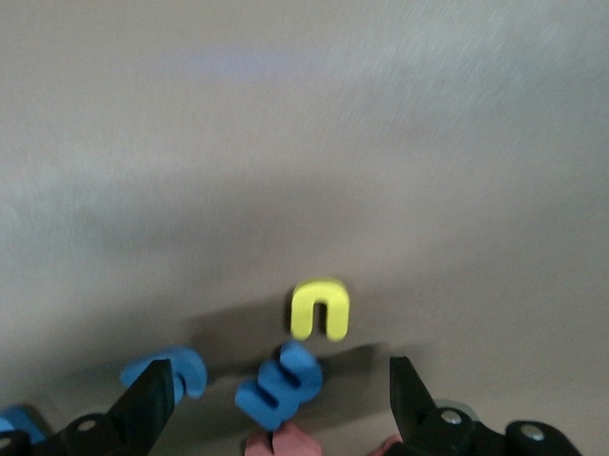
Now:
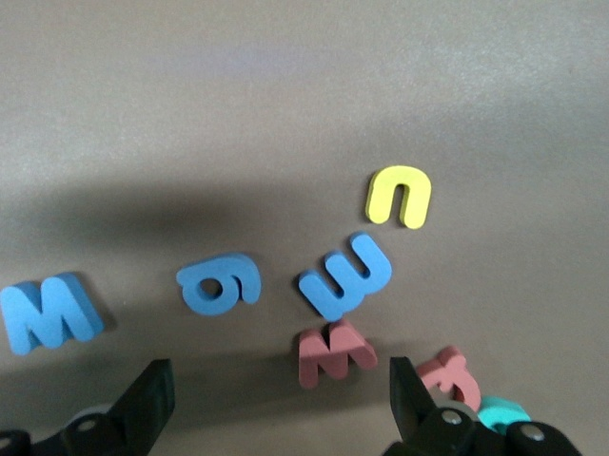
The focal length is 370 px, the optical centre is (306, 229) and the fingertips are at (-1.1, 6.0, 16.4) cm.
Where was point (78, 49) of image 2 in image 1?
out of view
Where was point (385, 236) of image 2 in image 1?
[312, 345]
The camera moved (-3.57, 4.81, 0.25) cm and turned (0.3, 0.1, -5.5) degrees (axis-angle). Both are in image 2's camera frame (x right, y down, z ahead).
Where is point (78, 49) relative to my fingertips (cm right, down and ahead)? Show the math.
In image 1: out of view, so can't triangulate
Depth ≈ 14.4 cm
Right of the camera ≈ -9.0 cm
Down from the camera ≈ -7.1 cm
From the fingertips = (right, down, depth) − fingertips = (-9.0, -7.1, 14.4) − (-1.1, 6.0, 16.4) = (-7.9, -13.1, -2.0) cm
Between the fingers? no
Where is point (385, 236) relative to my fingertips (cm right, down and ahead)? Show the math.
In image 1: (312, 345)
Lens distortion: small
Corrected for the turn = (312, 345) rotated by (-0.3, -0.1, 5.5) degrees = (300, 347)
Parallax in y = 347 − 236 = 111 px
Pixels from centre = 347 − 229 = 118 px
Depth = (focal length × move down − pixels from centre × move ahead) ÷ parallax = (370 × 4.81 − 118 × 0.25) ÷ 111 = (1779.7 − 29.5) ÷ 111 = 1750.2 ÷ 111 = 15.8 cm
Right of the camera = (x − centre x) × depth ÷ focal length = (385 − 306) × 15.8 ÷ 370 = 3.4 cm
Down from the camera = (y − centre y) × depth ÷ focal length = (236 − 229) × 15.8 ÷ 370 = 0.3 cm
From the fingertips = (right, down, depth) − fingertips = (3.4, 0.3, 15.8) − (-1.1, 6.0, 16.4) = (4.5, -5.7, -0.6) cm
Between the fingers? no
